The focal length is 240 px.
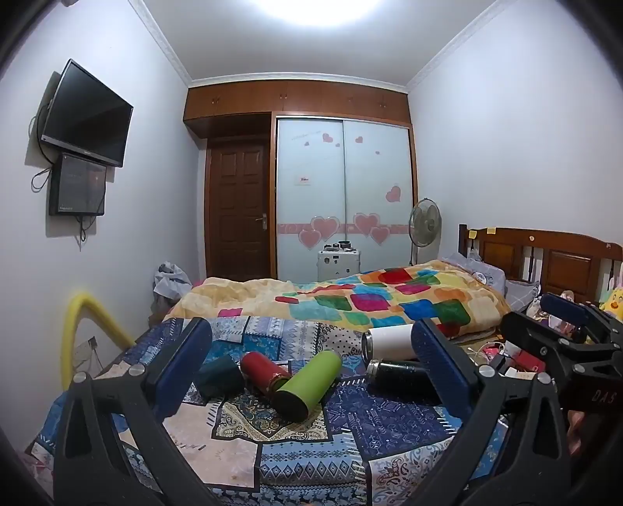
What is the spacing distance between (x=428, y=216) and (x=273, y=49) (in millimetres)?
2097

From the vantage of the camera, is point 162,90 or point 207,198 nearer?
point 162,90

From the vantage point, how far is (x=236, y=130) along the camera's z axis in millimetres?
2555

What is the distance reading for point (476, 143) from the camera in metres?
1.360

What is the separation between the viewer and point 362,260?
2389 millimetres

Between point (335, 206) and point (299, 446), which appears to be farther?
point (335, 206)

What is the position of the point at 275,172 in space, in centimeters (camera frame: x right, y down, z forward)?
(-36.2, -76.7, 223.4)

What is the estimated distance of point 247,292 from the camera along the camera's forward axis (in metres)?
1.021

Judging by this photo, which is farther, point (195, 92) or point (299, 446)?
point (195, 92)

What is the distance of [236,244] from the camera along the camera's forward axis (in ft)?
9.439

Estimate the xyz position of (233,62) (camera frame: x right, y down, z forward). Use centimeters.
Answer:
(-79.0, -188.6, 175.4)

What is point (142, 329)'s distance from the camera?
138.7cm

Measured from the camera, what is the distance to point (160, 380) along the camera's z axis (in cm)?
6.3

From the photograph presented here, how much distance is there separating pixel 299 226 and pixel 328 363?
6.521 feet

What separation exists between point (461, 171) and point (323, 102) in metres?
1.542

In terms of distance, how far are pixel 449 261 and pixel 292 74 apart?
2.374m

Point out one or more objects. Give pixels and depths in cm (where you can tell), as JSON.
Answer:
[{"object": "yellow padded rail", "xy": [69, 337]}, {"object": "blue patchwork cloth", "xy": [296, 448], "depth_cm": 24.1}, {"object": "colourful blanket", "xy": [370, 300], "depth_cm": 99.2}]

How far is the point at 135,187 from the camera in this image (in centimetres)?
136.2
